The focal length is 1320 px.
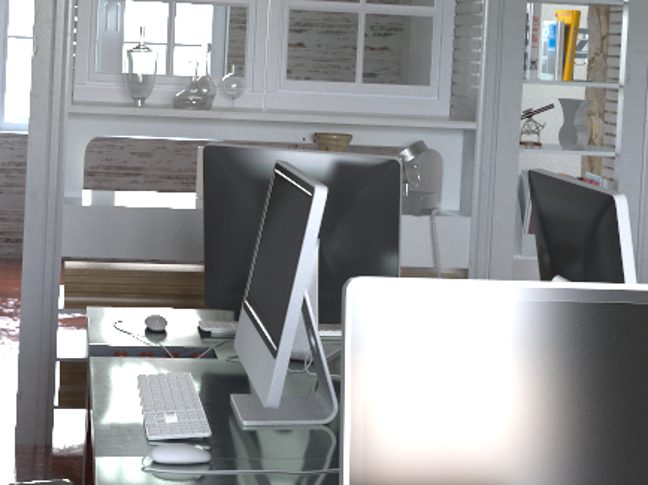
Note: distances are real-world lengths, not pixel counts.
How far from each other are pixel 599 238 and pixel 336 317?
807 millimetres

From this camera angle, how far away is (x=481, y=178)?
16.1 ft

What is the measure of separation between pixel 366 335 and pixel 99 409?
4.11 ft

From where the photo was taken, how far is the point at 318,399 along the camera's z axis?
2.76 metres

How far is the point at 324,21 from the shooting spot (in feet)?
16.6

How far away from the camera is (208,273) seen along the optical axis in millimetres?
3276

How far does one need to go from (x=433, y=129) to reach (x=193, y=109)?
949 millimetres

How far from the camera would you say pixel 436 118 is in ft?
16.3

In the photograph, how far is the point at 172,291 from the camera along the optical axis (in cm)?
473

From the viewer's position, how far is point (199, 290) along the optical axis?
4746mm

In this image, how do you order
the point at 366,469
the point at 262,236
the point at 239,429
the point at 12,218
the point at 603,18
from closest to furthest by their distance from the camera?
the point at 366,469, the point at 239,429, the point at 262,236, the point at 603,18, the point at 12,218

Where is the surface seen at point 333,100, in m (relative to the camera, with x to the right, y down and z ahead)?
(0.04, -0.55, 5.10)

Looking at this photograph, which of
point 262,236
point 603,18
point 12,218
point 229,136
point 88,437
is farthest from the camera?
point 12,218

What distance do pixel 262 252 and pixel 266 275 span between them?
110 mm

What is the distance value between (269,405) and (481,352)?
38.3 inches

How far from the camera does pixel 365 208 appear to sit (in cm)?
310

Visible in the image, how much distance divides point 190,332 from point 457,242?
180 centimetres

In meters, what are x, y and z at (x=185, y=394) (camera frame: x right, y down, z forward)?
(-0.28, 0.31, 2.73)

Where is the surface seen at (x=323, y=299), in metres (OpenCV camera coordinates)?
(0.00, 0.13, 3.20)

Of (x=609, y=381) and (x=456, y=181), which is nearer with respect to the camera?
(x=609, y=381)

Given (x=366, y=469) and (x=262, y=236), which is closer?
(x=366, y=469)

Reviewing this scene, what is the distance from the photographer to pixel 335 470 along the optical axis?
238cm

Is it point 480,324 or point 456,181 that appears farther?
point 456,181
